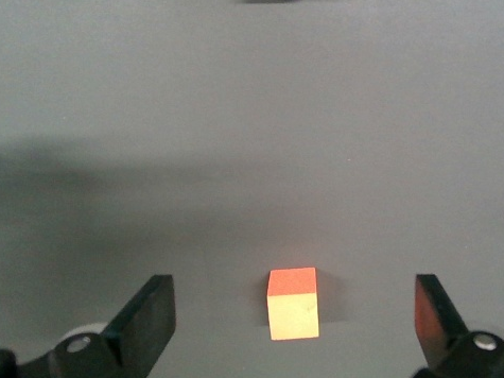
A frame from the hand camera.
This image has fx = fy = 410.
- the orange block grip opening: 6cm.
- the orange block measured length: 9cm.
